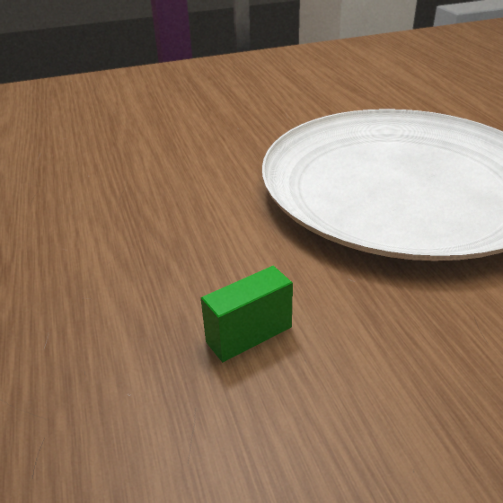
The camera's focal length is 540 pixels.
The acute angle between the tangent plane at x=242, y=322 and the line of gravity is 0 deg.
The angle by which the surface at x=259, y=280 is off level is 0 deg.
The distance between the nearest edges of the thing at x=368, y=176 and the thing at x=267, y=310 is 7 cm.
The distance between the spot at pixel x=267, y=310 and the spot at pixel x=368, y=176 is 24 cm.
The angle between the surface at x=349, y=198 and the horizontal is 0 deg.
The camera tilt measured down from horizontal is 38 deg.
